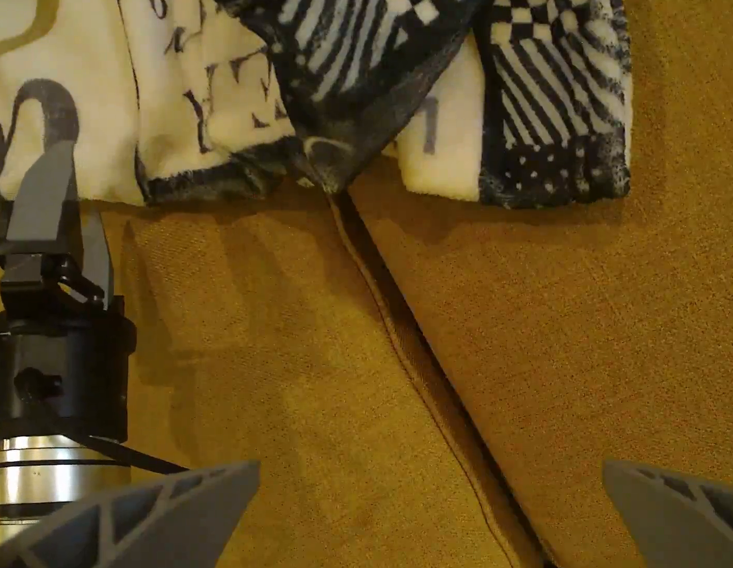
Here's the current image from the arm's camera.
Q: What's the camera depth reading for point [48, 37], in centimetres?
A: 37.4
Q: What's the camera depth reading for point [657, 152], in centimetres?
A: 22.8
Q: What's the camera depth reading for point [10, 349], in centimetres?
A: 25.5
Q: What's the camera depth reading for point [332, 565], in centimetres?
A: 34.4
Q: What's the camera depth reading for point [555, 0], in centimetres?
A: 21.5
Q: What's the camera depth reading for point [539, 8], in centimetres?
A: 22.7
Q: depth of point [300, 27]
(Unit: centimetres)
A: 19.6
